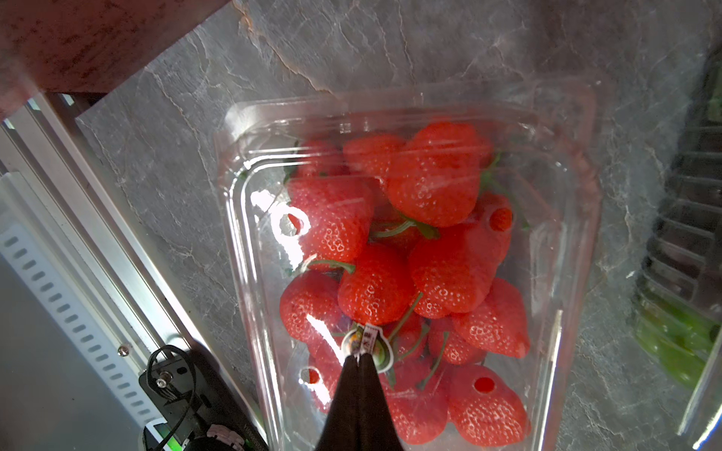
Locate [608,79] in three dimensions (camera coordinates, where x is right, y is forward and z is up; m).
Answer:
(0.140, 0.141, 0.075)

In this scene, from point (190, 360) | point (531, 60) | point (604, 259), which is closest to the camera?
point (531, 60)

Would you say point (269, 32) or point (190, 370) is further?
point (190, 370)

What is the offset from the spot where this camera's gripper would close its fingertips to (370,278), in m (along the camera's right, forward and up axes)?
(0.006, 0.025, 0.026)

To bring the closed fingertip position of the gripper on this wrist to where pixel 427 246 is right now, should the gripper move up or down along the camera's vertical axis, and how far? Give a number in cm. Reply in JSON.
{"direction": "up", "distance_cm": 4.1}

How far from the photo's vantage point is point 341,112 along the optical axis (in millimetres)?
161

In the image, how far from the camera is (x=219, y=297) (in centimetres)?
21.1

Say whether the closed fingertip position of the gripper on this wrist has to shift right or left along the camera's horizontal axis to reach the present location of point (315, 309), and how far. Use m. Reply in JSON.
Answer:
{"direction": "left", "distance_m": 0.023}

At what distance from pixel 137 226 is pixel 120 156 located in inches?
2.04

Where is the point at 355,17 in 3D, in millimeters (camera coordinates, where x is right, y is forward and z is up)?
(-2, 147, 113)

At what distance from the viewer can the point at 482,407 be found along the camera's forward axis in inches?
5.39

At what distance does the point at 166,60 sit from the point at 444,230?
201 millimetres

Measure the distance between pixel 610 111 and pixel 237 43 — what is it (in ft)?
0.740

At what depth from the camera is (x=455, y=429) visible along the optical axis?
0.145 metres

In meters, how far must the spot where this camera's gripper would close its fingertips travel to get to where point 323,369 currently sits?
0.053

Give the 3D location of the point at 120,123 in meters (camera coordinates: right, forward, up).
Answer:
(-0.170, 0.181, 0.067)

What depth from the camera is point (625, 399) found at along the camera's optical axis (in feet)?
0.634

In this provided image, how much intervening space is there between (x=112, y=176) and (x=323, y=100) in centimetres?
17.3

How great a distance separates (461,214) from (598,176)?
11.8cm

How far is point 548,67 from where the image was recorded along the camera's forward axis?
0.143m

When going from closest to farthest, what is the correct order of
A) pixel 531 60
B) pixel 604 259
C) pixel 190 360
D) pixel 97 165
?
pixel 531 60, pixel 604 259, pixel 97 165, pixel 190 360

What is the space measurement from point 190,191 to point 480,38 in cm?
21.3

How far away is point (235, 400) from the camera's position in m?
0.241

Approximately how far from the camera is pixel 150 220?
0.654ft

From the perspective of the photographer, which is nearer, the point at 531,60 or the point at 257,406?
the point at 531,60

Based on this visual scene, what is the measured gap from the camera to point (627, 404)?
0.194m
